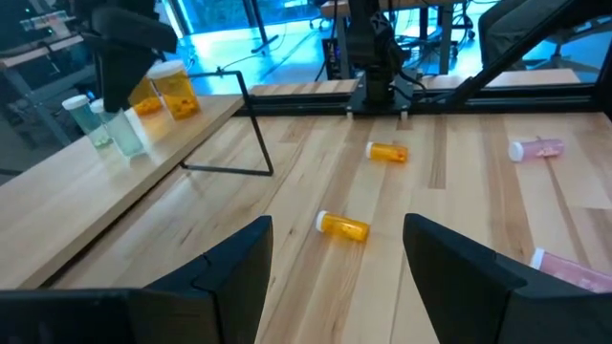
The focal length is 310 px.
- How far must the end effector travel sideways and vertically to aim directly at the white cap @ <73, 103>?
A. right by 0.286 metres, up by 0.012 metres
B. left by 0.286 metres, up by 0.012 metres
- B
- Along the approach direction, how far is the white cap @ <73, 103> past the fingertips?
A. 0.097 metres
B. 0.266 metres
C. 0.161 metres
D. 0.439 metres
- B
